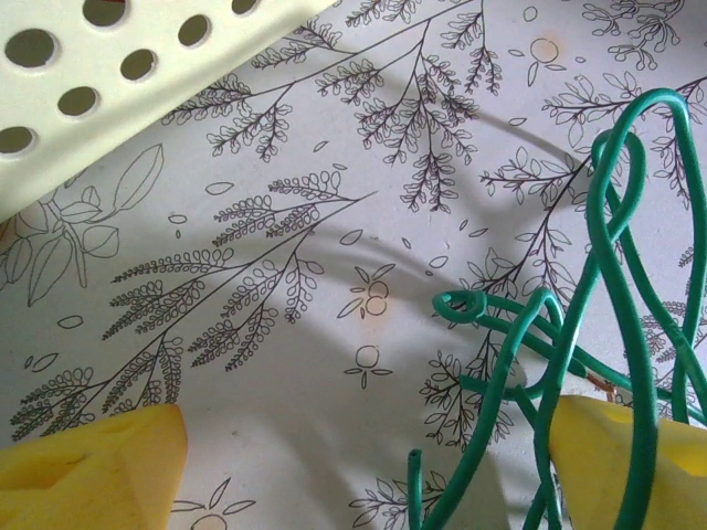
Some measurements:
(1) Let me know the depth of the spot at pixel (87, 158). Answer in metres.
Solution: 0.104 metres
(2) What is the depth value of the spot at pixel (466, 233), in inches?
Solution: 4.5 inches
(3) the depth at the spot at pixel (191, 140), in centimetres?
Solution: 11.5 centimetres
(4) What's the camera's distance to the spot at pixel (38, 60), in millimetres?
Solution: 76 millimetres
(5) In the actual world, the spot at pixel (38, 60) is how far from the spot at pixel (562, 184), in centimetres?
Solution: 12.5 centimetres
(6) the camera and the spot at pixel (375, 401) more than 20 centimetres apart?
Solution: no
